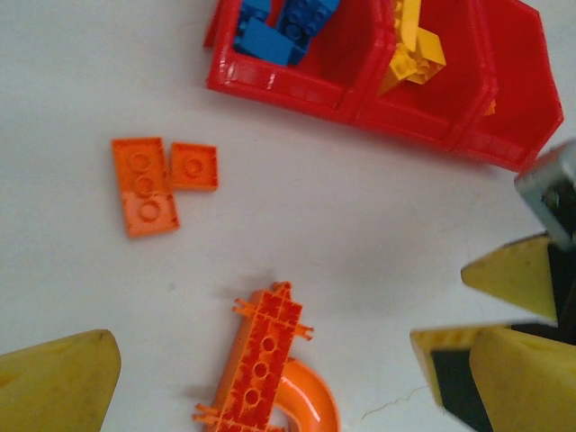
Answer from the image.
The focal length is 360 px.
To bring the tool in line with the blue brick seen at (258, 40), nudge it left.
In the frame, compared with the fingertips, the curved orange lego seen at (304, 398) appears lower.
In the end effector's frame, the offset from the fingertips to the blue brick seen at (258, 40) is 2.6 cm left, 7.6 cm up and 22.8 cm forward.
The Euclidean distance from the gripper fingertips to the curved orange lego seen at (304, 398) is 17.1 cm.
